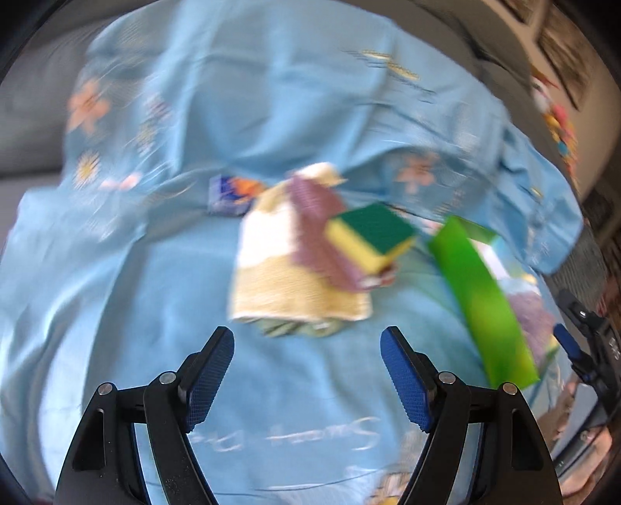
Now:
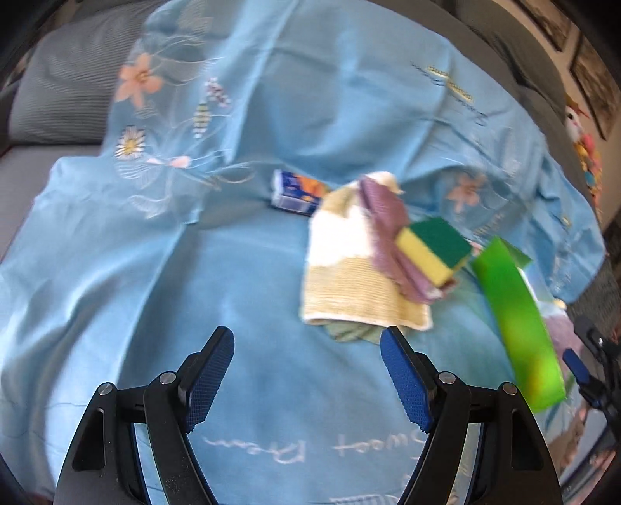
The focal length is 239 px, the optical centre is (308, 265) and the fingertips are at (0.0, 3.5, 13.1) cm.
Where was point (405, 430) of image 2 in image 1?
[344, 421]
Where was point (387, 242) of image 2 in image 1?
[314, 236]
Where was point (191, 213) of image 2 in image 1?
[135, 231]
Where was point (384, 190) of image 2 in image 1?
[315, 183]
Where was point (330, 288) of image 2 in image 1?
[253, 287]
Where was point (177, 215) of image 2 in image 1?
[123, 235]
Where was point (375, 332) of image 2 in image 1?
[304, 326]
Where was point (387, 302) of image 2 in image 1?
[312, 295]
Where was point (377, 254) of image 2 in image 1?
[301, 249]
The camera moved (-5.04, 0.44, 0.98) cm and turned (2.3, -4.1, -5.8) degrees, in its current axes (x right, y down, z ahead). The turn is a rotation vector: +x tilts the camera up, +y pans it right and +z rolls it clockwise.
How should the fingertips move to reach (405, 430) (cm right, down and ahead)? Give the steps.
Same point in image 1: (344, 421)
Lens distortion: too large to triangulate
Depth ~ 15.0 cm
Right of the camera ~ 8.0 cm
Down from the camera ~ 13.5 cm
From the fingertips = (right, down, depth) - fingertips = (8.0, 13.5, 15.0) - (0.0, 3.5, 13.1) = (8.0, 10.0, 1.9) cm
Would the fingertips close on that exact spot? no
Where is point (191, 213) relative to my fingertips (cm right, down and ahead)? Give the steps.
Same point in image 1: (135, 231)
Lens distortion: too large to triangulate
Depth ~ 21.6 cm
Right of the camera ~ -11.7 cm
Down from the camera ~ -5.2 cm
From the fingertips = (right, down, depth) - fingertips = (-11.7, -5.2, 21.6) - (0.0, 3.5, 13.1) = (-11.7, -8.7, 8.5) cm
Would the fingertips close on that exact spot? no
